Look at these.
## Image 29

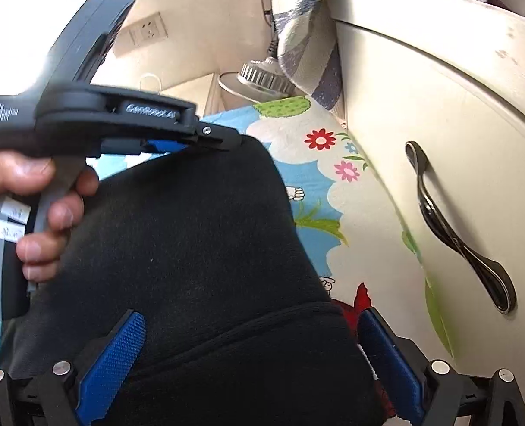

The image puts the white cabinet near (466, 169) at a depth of 108 mm.
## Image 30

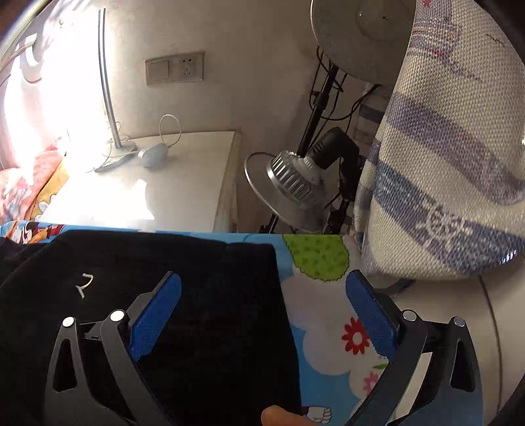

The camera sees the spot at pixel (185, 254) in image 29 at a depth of 133 mm.
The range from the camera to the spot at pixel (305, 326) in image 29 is 101 mm.
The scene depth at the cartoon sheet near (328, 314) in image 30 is 187 mm.
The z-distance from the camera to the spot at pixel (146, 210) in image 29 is 158 mm.
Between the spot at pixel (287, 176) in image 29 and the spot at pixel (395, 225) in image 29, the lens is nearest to the spot at pixel (395, 225) in image 29.
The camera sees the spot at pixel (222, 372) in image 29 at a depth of 93 mm.
